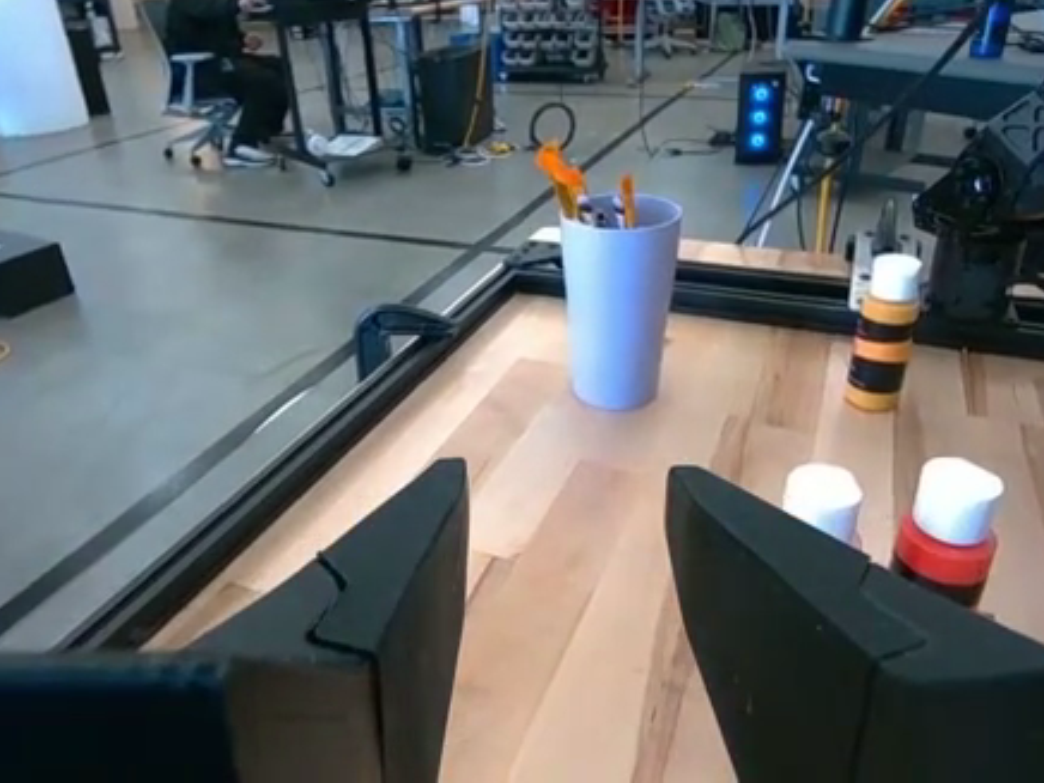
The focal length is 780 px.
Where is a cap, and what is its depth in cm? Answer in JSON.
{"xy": [961, 492], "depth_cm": 27.9}
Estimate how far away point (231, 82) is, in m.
4.309
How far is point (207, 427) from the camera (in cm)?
209.7
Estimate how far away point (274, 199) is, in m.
3.942
